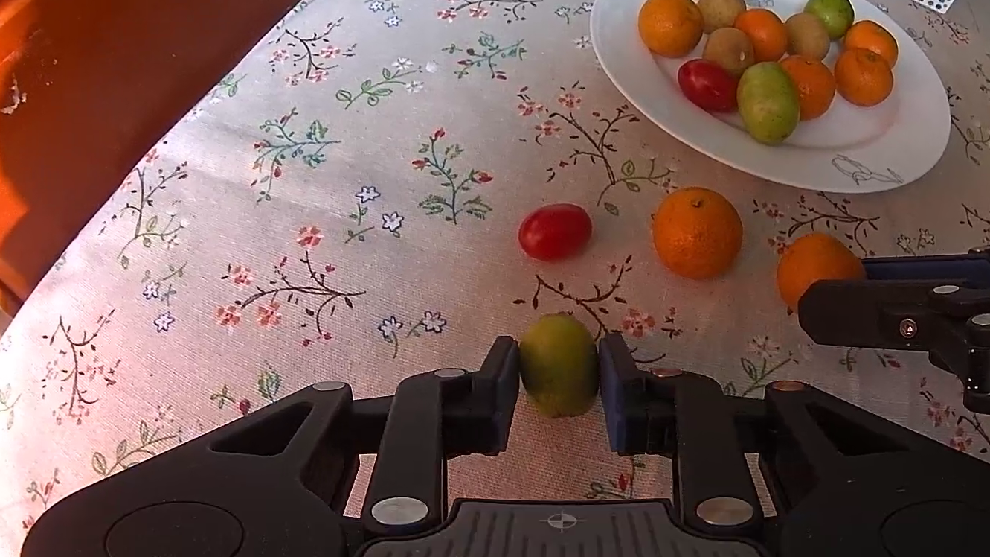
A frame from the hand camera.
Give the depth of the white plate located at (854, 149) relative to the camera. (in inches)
9.2 in
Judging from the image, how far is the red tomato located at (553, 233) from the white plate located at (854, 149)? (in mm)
150 mm
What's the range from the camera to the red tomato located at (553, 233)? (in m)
0.196 m
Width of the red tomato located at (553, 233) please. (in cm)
2.7 cm
